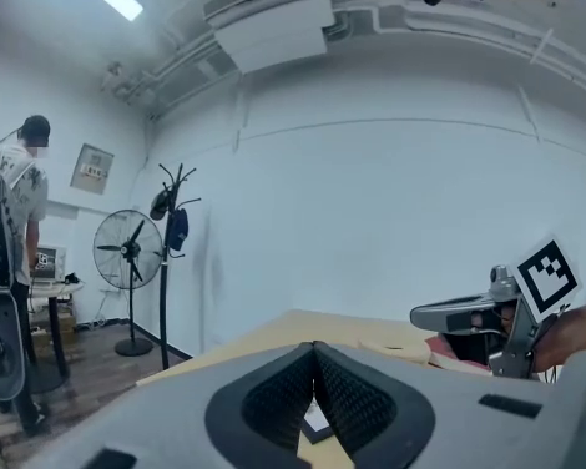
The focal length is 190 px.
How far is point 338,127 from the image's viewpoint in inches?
51.08

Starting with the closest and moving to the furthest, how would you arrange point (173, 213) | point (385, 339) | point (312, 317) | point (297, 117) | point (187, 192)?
point (385, 339) < point (312, 317) < point (173, 213) < point (297, 117) < point (187, 192)

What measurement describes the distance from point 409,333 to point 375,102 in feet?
5.174

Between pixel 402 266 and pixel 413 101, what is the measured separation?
4.062 feet

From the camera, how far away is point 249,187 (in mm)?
1500

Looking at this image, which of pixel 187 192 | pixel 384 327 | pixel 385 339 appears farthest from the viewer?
pixel 187 192

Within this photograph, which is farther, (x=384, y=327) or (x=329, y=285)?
(x=329, y=285)

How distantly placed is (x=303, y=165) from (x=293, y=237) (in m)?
0.540

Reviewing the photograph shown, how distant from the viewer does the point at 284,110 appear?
1.521 meters

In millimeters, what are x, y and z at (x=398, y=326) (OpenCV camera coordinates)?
(558, 484, 843)

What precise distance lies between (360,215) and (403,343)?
821 millimetres

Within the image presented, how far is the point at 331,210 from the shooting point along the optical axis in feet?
3.992

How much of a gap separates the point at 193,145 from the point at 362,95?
176.6cm

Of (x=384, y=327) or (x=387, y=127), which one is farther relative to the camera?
(x=387, y=127)

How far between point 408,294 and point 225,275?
4.349 feet

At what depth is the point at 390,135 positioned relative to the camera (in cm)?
114.1

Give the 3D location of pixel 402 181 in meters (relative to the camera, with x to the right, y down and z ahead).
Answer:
(0.684, -0.348, 1.070)

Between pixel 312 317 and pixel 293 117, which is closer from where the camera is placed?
pixel 312 317

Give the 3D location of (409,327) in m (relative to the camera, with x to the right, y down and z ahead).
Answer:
(0.607, 0.482, 0.808)

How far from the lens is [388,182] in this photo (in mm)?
1102

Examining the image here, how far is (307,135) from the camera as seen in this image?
54.54 inches

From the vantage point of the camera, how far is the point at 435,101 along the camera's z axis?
1.045 m

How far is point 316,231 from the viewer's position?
123.2 centimetres
